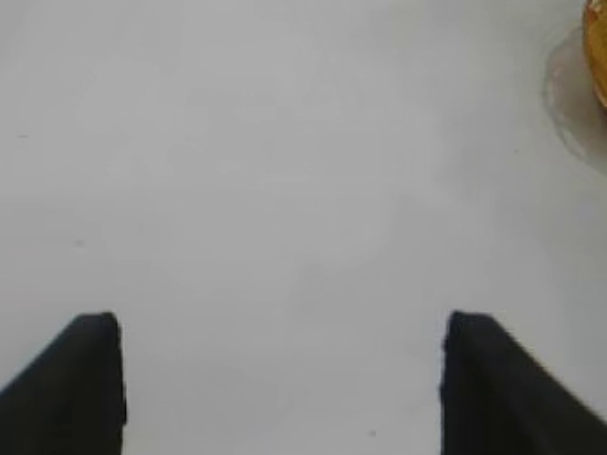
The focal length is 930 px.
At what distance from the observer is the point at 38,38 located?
445 mm

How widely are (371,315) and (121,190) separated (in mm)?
120

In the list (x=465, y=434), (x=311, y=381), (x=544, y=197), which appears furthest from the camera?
(x=544, y=197)

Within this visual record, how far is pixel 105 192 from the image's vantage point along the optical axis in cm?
40.2

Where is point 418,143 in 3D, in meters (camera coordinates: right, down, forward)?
(0.053, -0.039, 0.432)

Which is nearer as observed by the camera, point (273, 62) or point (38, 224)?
point (38, 224)

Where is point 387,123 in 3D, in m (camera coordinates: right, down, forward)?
(0.039, -0.049, 0.437)

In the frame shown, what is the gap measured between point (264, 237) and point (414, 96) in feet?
0.357

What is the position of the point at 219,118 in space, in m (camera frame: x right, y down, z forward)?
(-0.039, -0.051, 0.429)

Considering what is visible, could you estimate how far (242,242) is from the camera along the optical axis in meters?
0.395

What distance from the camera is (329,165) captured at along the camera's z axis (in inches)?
16.56

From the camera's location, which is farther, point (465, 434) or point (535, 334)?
point (535, 334)

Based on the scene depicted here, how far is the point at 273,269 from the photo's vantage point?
0.390 meters

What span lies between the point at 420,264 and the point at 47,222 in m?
0.158

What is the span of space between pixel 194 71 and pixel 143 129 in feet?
0.138

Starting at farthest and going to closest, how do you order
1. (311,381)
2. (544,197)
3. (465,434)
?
(544,197)
(311,381)
(465,434)

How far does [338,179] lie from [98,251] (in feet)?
0.361

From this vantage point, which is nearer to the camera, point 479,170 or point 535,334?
point 535,334

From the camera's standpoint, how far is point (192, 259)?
389 millimetres

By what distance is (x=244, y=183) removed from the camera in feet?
1.350

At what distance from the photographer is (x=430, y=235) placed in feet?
1.331

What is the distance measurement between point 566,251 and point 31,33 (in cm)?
26.9

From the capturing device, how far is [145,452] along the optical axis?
345 millimetres
